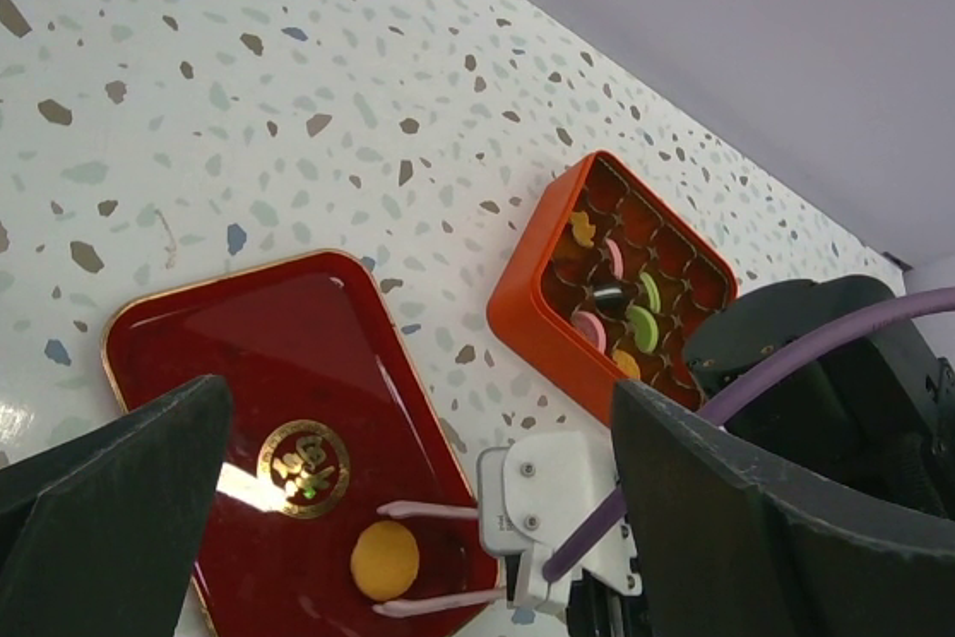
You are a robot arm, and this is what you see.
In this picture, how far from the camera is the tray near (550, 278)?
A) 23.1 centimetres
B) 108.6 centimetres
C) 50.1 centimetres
C
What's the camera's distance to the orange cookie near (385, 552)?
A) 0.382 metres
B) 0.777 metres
A
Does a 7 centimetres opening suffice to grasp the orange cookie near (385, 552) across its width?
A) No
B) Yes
B
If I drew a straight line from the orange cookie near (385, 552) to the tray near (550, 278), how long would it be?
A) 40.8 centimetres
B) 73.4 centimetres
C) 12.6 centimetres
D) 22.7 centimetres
D
